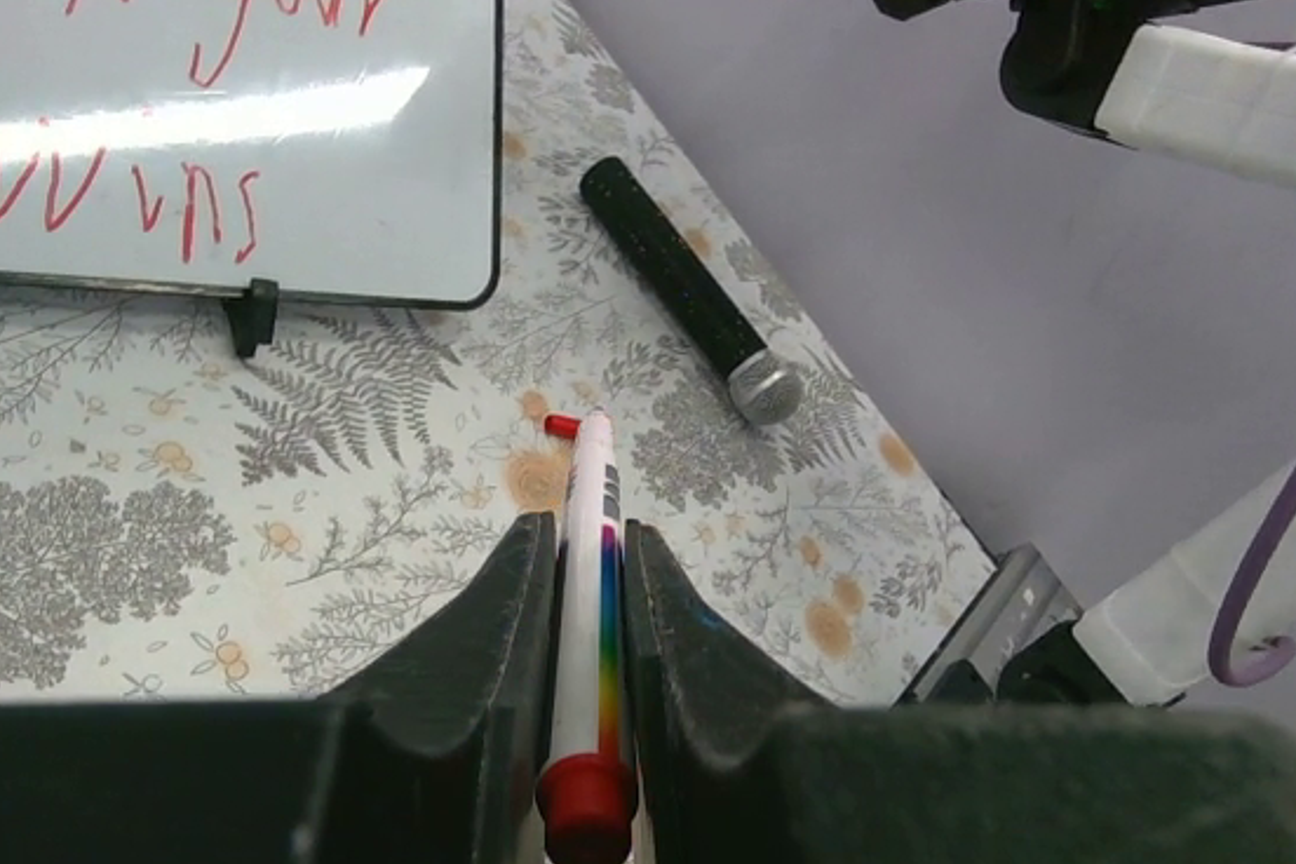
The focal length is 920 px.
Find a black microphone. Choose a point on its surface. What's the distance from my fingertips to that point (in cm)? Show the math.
Where the fingertips would meet: at (590, 540), depth ~ 14.9 cm
Black microphone: at (766, 390), depth ~ 63.3 cm
Forward = object depth - fingertip depth = 63.3 - 14.9 = 48.4 cm
Right of the fingertips ~ 11.6 cm
Down from the fingertips ~ -4.4 cm
Total distance = sqrt(forward**2 + right**2 + down**2) = sqrt(48.4**2 + 11.6**2 + (-4.4)**2) = 50.0 cm
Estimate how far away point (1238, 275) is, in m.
0.65
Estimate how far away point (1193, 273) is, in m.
0.66
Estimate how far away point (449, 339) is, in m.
0.54
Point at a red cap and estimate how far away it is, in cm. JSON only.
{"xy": [588, 794], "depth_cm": 8.8}
